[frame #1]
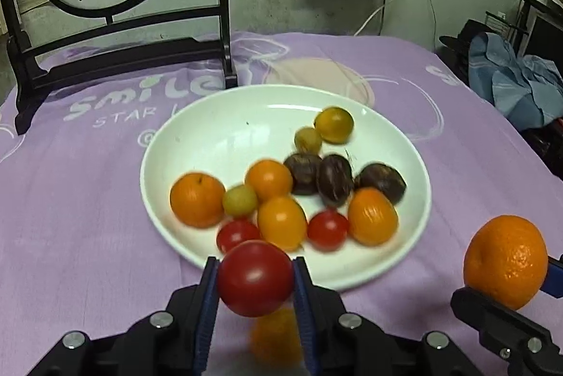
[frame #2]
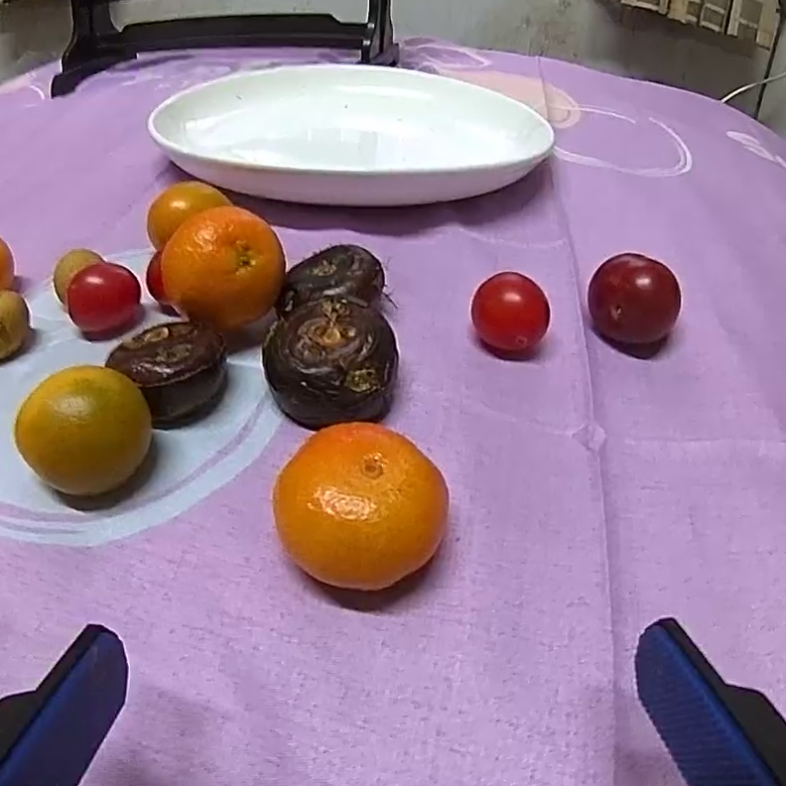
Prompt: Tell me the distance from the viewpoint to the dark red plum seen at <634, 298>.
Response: 221 millimeters.

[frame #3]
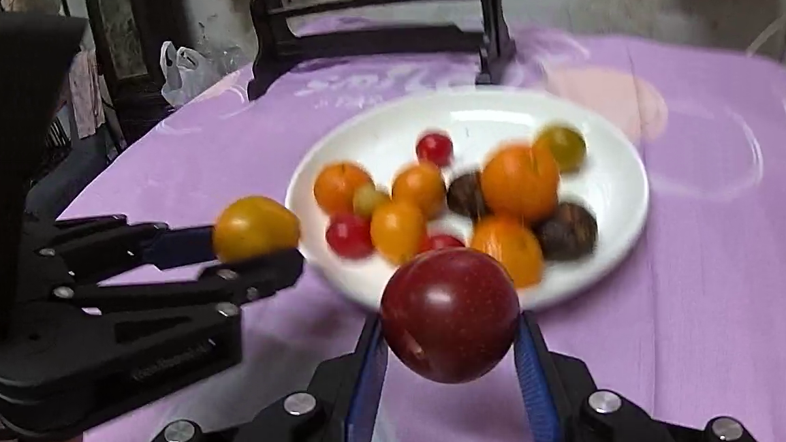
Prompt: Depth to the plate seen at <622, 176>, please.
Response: 285 millimeters.

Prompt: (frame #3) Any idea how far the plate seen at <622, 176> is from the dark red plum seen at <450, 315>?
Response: 226 millimeters.

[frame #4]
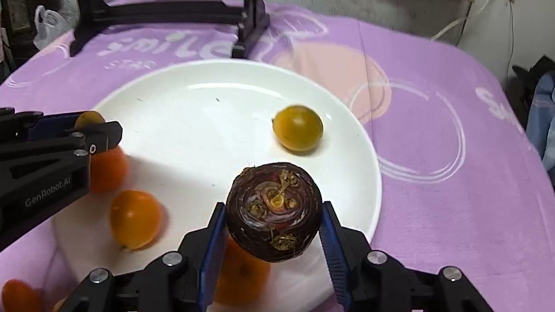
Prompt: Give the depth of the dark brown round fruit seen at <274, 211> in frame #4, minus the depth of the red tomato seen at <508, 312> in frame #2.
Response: -114 millimeters.

